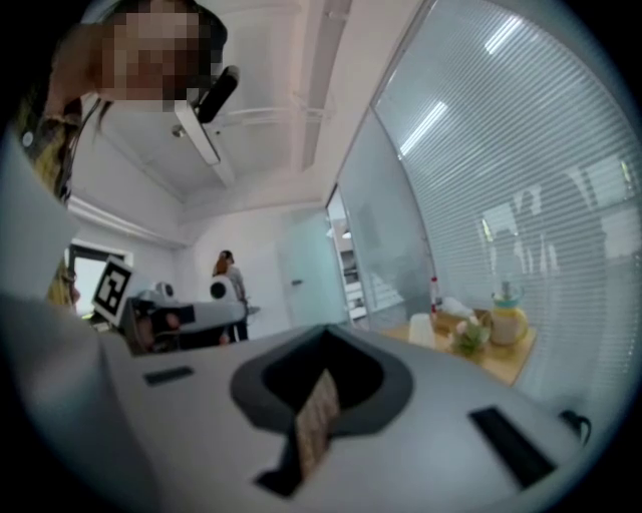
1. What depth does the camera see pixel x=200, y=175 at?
Estimated at 236.9 cm.
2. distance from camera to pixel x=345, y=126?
It's roughly 138.6 cm from the lens.
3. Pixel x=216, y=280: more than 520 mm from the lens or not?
Yes
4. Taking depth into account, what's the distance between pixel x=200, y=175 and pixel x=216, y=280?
I'd say 266.3 cm.
